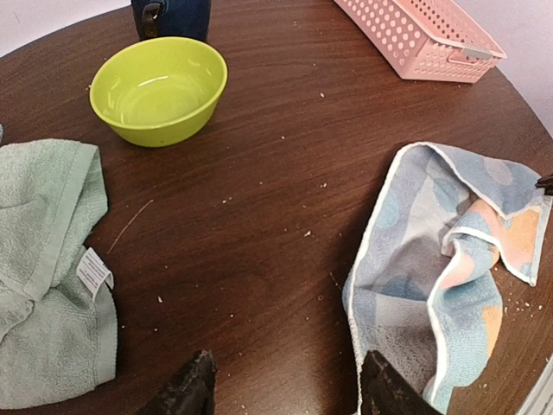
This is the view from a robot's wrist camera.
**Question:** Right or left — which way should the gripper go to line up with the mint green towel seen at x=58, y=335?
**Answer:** Left

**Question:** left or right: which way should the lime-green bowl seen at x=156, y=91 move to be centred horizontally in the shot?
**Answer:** Right

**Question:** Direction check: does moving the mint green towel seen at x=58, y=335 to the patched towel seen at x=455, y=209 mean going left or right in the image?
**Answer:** Right

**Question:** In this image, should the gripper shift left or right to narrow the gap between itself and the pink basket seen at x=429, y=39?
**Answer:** Right

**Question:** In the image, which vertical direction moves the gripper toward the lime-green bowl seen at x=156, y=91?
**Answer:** Up

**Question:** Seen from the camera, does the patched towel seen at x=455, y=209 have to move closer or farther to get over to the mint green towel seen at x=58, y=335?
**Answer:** Closer

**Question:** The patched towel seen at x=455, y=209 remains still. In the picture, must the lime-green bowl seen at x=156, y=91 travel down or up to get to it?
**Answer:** Down

